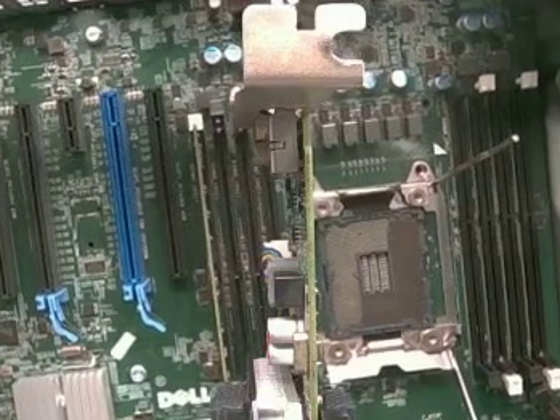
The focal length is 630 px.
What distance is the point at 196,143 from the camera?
0.272 metres

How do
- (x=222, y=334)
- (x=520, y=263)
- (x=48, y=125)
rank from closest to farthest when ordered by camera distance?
(x=222, y=334) → (x=48, y=125) → (x=520, y=263)

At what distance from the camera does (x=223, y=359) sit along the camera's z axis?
0.904 feet

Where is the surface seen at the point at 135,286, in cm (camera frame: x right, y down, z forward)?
(-6.7, 3.5, 28.9)

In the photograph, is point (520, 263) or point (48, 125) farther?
point (520, 263)

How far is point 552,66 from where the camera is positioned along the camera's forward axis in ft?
1.005

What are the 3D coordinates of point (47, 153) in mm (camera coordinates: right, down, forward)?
(-111, -27, 296)

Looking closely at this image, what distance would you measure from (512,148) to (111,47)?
0.200m

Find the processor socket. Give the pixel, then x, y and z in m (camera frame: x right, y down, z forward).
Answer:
(373, 271), at (0.045, 0.030, 0.311)

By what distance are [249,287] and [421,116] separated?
0.386ft

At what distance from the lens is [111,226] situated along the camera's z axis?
0.986ft

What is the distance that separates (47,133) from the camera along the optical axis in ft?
0.972

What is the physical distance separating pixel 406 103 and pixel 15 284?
20.7 cm

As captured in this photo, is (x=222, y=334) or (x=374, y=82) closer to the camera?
(x=222, y=334)

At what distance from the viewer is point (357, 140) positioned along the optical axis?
1.001 ft

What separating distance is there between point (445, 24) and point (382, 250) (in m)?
0.114

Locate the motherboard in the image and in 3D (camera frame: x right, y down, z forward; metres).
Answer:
[217,222], at (-0.030, 0.006, 0.302)

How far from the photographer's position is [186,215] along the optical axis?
30.1 centimetres

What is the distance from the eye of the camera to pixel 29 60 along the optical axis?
11.58 inches
